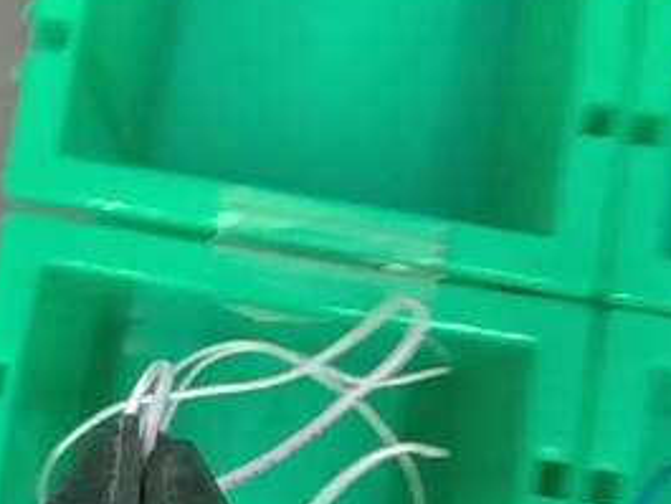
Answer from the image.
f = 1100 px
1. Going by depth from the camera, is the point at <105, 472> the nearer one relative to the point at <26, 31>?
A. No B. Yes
B
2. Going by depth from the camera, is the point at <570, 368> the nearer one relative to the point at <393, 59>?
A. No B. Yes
B
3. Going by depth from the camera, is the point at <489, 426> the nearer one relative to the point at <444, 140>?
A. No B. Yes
B
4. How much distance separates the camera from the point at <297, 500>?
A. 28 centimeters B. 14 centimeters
A
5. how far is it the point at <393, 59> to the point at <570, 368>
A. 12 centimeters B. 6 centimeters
A
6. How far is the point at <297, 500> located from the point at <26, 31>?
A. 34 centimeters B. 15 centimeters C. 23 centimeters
B
